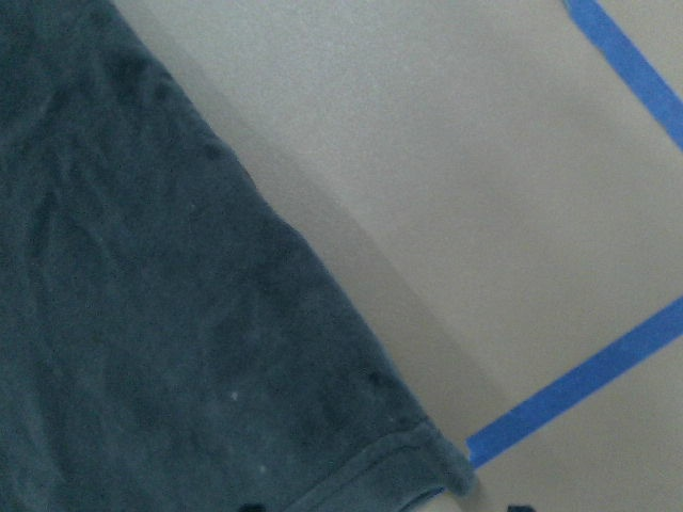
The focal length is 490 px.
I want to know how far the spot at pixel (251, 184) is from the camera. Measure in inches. 7 inches
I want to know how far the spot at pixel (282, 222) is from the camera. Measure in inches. 7 inches
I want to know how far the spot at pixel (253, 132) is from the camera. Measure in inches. 7 inches
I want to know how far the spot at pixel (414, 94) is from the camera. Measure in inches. 7 inches
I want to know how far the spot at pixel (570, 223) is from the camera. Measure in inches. 7 inches
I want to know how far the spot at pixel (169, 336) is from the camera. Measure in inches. 7 inches
